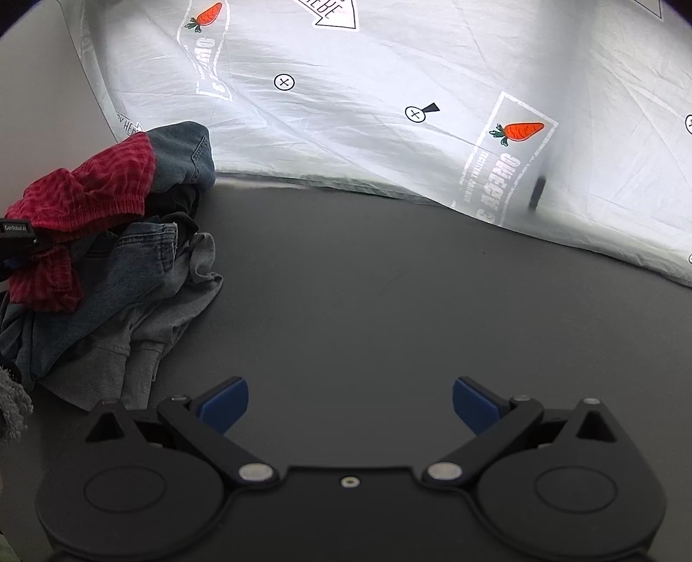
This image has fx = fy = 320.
> i need the depth for the grey garment at 151,328
A rough figure will do. Reply in plain English.
Depth: 32 cm.
> What is the true 3D distance from the dark table at 389,302 to the white printed sheet at 432,87? A rough figure will do. Reply in plain English.
It comes to 28 cm.
> How far is the white printed sheet at 432,87 from me, looking through this camera? A rough figure will do. Reply in plain English.
The camera is 34 cm from the white printed sheet at 432,87.
> closer one? the spot at 186,439 / the spot at 499,307
Reply in plain English.
Going with the spot at 186,439.
